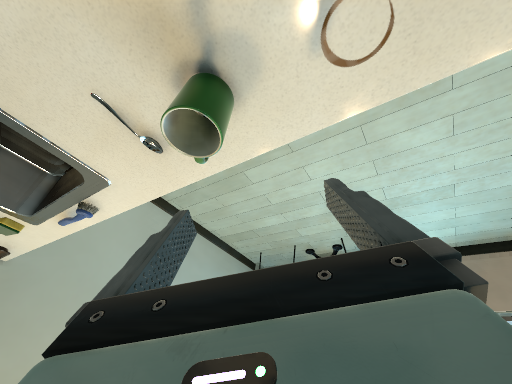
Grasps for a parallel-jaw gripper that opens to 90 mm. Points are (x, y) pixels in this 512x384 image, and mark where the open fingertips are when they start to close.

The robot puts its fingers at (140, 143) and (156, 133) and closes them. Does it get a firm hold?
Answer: Yes

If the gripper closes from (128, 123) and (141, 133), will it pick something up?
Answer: No

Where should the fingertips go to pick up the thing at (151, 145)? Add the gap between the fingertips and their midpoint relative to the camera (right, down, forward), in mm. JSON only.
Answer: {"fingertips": [[131, 134], [145, 125]], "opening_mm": 43, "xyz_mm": [-214, -112, 411]}

